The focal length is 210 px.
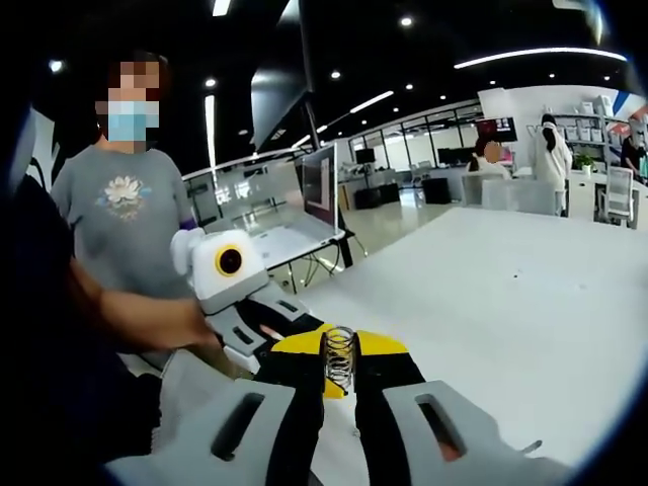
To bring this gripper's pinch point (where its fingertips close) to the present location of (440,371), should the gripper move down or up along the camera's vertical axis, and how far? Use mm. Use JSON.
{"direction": "down", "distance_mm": 150}

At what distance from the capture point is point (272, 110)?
21.30 inches

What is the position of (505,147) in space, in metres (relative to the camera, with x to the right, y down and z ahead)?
(2.698, -1.424, 2.292)

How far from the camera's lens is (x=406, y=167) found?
18.449 feet

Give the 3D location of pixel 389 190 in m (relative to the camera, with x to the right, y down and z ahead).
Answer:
(1.521, -1.279, 5.495)

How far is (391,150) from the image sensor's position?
566.3cm

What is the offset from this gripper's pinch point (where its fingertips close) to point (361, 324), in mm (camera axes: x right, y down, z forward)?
(61, 124, 312)

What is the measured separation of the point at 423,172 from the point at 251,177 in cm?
446.4

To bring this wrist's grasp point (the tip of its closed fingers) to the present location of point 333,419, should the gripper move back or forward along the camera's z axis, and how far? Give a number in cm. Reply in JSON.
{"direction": "forward", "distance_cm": 10.5}

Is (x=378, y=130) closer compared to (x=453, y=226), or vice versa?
(x=453, y=226)

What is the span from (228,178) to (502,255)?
540.0cm

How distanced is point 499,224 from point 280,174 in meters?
5.031

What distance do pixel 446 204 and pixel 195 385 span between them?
5.327m

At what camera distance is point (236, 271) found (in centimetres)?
17.7

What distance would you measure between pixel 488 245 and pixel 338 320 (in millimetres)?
556

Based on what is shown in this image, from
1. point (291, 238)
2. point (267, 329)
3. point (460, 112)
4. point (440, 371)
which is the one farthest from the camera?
point (460, 112)

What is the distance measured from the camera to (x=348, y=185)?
5673 mm

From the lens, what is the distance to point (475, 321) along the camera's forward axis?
0.333 m

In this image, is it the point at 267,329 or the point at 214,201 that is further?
the point at 214,201

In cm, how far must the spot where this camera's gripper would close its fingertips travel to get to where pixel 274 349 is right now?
5.2

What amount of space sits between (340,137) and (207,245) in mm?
6301

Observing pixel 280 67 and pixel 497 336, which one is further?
pixel 280 67

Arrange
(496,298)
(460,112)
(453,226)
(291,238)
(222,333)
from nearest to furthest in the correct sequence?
1. (222,333)
2. (496,298)
3. (291,238)
4. (453,226)
5. (460,112)

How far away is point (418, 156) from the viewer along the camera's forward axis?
5.394 m

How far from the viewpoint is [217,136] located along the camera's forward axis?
3954 mm

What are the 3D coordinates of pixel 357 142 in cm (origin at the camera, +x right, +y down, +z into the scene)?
(73.7, -276.7, 569.9)

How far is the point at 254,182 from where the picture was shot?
4.910m
